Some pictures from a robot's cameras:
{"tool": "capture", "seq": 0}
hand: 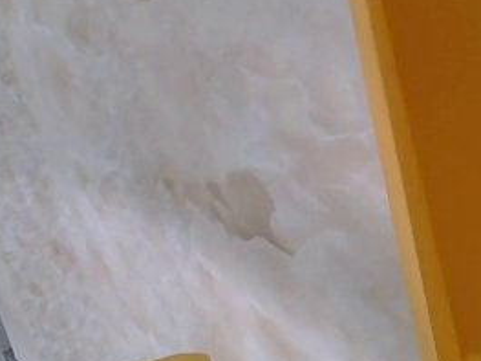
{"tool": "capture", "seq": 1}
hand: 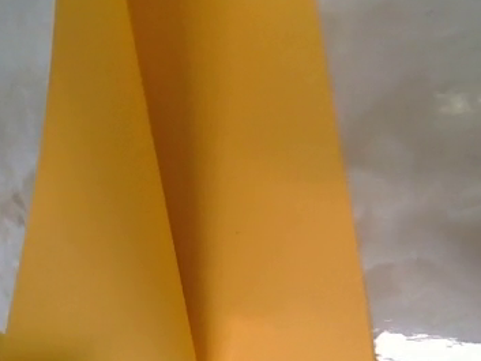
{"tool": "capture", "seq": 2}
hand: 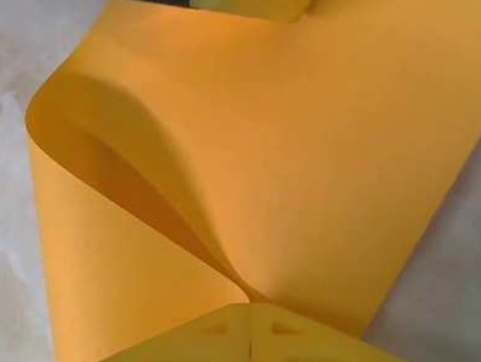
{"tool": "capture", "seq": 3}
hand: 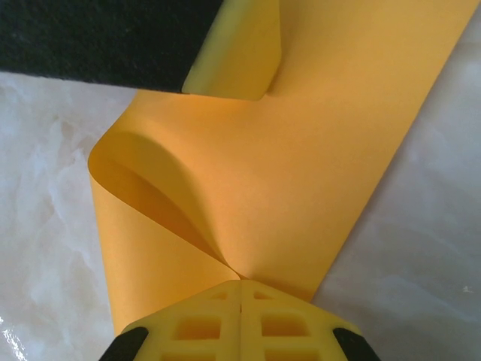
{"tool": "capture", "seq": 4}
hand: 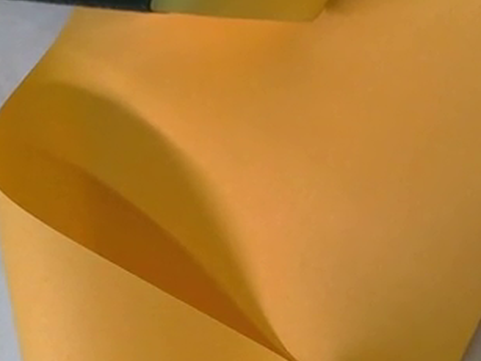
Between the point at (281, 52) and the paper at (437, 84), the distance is 0.028 metres.
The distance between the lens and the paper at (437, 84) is 0.092 metres.
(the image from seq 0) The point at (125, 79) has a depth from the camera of 0.276 metres.
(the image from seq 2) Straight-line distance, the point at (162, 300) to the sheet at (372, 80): 0.067 metres.
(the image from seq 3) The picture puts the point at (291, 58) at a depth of 0.095 metres.
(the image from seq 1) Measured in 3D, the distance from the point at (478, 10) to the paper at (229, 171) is 0.075 metres.
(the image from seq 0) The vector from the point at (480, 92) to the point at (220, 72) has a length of 0.101 metres.
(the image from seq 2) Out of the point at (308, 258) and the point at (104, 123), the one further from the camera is the point at (104, 123).
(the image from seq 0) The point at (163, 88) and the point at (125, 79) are 0.029 metres apart.
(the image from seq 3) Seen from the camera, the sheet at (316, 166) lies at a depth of 0.091 metres.
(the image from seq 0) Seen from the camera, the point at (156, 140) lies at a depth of 0.274 metres.
